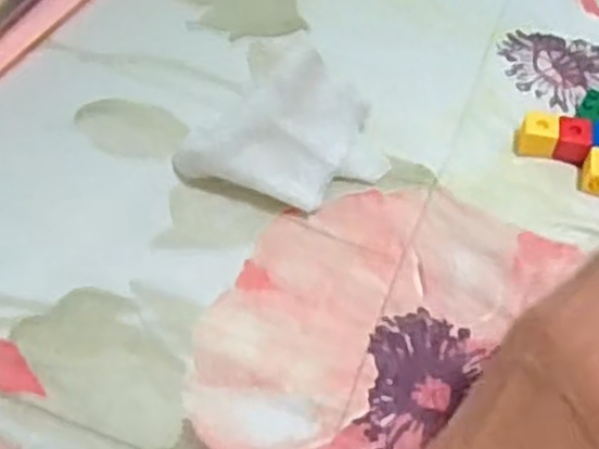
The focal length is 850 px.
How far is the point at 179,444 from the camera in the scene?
1.103 feet

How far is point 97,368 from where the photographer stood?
0.351 metres

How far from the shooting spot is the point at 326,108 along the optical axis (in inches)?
15.41

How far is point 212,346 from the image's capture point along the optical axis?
13.99 inches

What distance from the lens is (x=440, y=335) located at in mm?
365

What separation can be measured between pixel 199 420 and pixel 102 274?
3.13 inches

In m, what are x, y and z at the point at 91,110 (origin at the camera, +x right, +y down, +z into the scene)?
(-0.101, -0.056, 0.419)

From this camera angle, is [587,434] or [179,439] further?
[179,439]

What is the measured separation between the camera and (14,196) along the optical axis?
0.391 meters

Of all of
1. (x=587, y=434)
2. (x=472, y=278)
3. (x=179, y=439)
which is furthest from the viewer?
(x=472, y=278)

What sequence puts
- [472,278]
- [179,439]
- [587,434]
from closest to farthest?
1. [587,434]
2. [179,439]
3. [472,278]

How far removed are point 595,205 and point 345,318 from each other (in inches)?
5.22

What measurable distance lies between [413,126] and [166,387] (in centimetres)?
17.5

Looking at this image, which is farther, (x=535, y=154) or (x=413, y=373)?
(x=535, y=154)

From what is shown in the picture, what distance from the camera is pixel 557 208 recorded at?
1.304ft

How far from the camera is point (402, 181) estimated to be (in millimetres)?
403

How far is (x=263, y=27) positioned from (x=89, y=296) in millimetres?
170

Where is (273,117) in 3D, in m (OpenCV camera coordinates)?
(-0.011, -0.048, 0.380)

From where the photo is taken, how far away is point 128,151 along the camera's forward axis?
0.410m

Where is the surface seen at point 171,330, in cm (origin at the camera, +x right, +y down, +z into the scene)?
(-5.3, 4.4, 35.9)

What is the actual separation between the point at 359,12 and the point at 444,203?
0.124 metres

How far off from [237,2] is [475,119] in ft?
0.460
